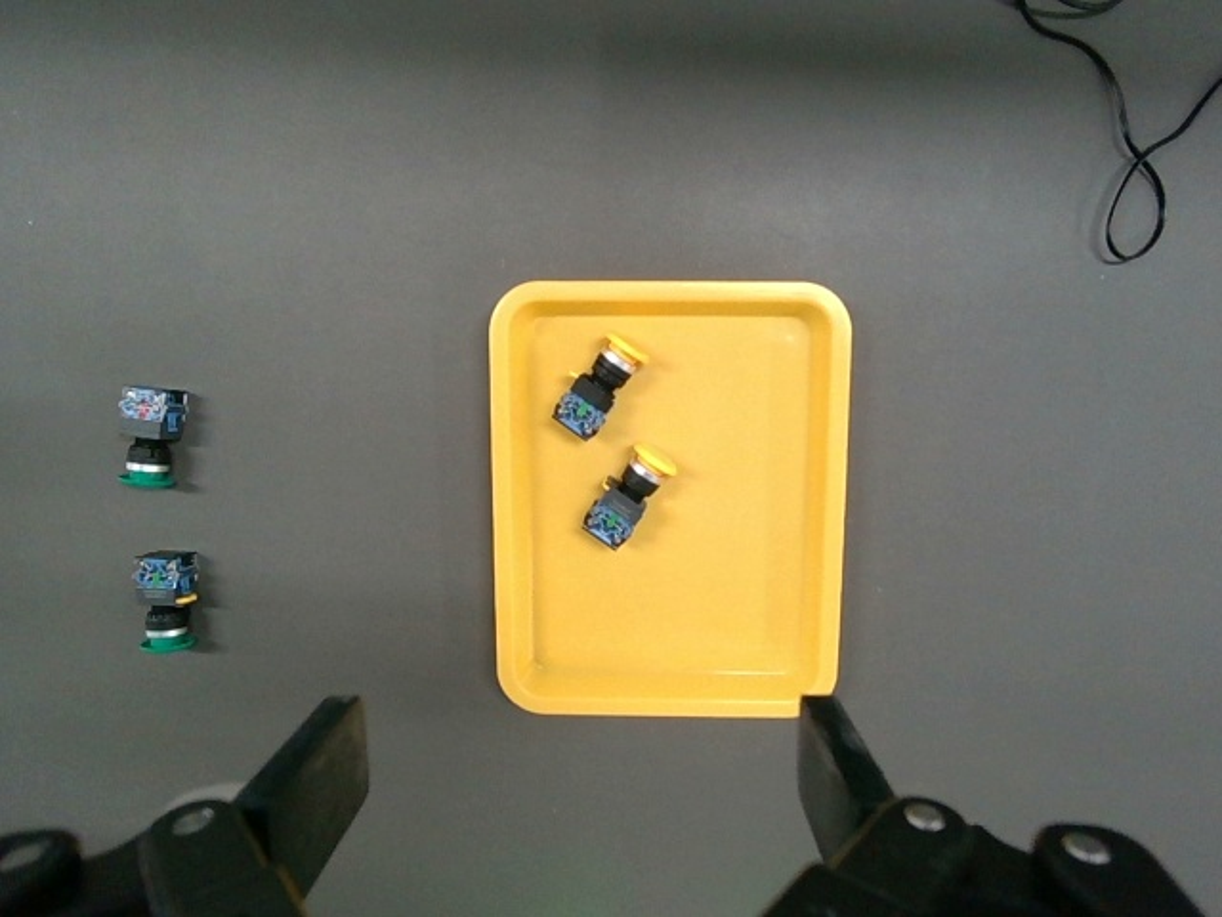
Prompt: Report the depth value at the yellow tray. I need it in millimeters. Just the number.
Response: 598

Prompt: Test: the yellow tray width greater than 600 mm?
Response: No.

